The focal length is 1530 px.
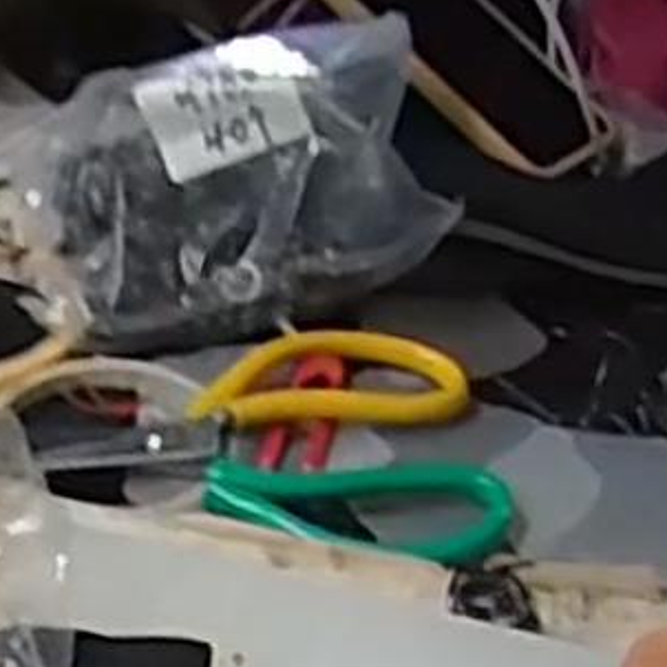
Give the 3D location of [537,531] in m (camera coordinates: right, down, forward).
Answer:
(0.071, 0.069, 0.523)

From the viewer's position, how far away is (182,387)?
57.0cm

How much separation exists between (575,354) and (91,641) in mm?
285

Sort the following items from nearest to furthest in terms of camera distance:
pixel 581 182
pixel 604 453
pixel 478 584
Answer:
pixel 478 584, pixel 604 453, pixel 581 182

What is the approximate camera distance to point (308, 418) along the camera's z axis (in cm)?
55.5

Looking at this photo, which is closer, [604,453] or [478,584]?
[478,584]

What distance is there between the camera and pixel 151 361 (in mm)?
580

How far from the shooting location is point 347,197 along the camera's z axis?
0.604m

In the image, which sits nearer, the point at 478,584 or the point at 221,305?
the point at 478,584

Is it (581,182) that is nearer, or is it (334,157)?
(334,157)

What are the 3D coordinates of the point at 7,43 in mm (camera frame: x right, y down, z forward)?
(-147, -132, 723)

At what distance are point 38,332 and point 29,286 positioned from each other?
4.8cm

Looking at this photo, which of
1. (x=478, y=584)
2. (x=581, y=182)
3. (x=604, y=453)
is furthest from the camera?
(x=581, y=182)

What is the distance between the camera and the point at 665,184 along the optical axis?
28.09 inches

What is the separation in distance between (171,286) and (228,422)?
0.250 ft

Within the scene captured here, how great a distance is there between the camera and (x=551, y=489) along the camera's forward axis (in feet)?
1.777

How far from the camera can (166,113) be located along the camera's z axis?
595 millimetres

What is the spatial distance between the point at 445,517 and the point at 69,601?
0.519 ft

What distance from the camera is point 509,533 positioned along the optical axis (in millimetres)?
516

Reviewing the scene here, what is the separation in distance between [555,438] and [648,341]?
0.078m

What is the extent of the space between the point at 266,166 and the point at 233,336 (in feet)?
0.218

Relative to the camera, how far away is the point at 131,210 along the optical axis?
2.005 feet

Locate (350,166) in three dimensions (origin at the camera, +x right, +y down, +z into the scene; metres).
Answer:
(0.007, -0.065, 0.601)
